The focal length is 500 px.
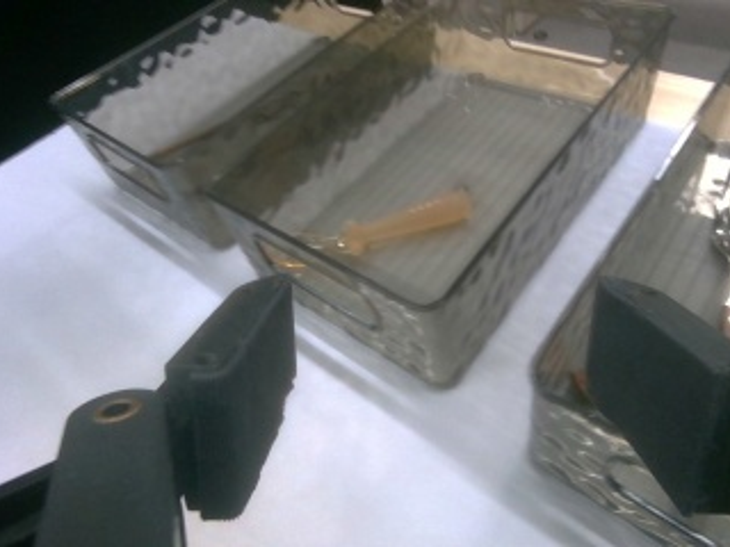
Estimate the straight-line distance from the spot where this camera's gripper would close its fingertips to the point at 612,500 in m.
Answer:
0.135

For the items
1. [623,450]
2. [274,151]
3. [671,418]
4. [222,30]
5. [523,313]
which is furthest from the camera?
[222,30]

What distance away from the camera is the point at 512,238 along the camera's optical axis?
0.222m

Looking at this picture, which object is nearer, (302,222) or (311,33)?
(302,222)

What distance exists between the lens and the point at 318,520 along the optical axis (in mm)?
224

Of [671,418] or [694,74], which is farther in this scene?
[694,74]

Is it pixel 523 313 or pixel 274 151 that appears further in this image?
pixel 274 151

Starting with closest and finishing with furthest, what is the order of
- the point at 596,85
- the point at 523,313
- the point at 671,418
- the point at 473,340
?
1. the point at 671,418
2. the point at 473,340
3. the point at 523,313
4. the point at 596,85

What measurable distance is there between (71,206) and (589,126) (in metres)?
0.391

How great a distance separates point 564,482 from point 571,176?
0.151 m

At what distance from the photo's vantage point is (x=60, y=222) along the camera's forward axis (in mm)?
404

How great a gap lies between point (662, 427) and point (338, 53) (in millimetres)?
329

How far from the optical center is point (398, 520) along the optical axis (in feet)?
0.710

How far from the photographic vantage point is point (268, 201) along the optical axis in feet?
0.997

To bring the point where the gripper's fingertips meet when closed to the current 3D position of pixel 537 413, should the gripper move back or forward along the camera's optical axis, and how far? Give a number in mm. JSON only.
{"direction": "forward", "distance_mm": 63}

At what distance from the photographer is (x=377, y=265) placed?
12.05 inches

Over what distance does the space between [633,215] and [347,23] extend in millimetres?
385

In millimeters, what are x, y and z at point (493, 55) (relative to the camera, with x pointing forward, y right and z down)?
(390, 104, -175)

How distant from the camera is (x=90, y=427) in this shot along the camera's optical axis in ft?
0.205

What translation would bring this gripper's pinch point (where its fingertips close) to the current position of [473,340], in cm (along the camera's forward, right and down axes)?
(12.6, 3.7, 2.4)

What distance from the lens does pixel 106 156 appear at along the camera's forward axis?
366mm

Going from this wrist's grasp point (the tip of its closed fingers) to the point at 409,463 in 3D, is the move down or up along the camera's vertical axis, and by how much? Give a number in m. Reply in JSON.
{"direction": "down", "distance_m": 0.081}

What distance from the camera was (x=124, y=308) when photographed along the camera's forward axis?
33.2 centimetres

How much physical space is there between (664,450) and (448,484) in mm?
162

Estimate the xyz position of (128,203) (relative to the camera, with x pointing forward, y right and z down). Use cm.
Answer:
(40.2, -18.6, -5.5)

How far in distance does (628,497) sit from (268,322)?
0.162 meters

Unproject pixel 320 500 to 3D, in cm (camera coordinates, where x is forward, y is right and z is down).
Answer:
(22.9, -2.0, 10.5)
